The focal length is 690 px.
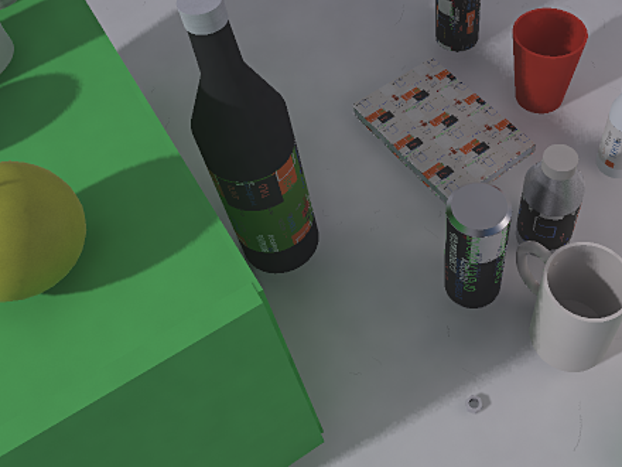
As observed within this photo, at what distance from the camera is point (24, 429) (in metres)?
0.367

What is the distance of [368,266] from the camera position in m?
0.677

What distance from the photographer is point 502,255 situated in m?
0.568

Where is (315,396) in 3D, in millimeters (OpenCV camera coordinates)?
(7, 140, 618)

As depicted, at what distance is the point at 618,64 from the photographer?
0.770 m

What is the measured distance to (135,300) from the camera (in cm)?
39.6

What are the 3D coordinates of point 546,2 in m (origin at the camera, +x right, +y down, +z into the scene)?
(0.304, -0.300, 0.843)

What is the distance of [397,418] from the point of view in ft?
1.955

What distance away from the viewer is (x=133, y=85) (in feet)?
1.600

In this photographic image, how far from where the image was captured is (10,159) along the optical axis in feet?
1.528

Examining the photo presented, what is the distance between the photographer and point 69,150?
46.3cm
